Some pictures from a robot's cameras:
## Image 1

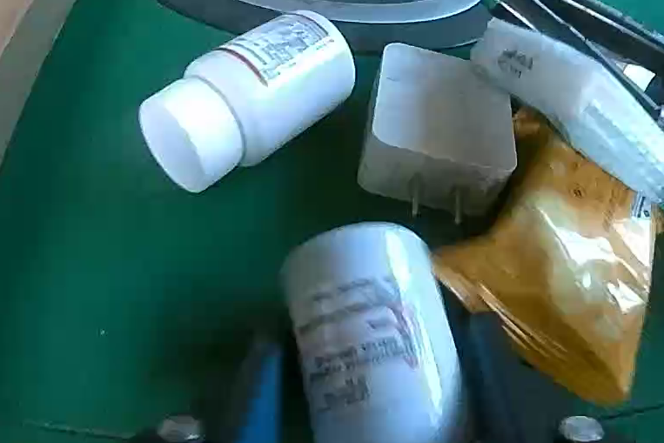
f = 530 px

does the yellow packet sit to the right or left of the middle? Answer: right
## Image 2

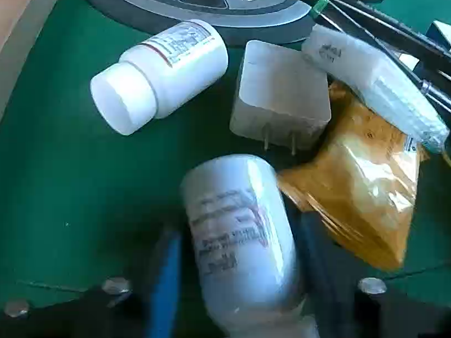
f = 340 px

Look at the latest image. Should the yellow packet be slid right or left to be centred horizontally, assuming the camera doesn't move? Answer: left
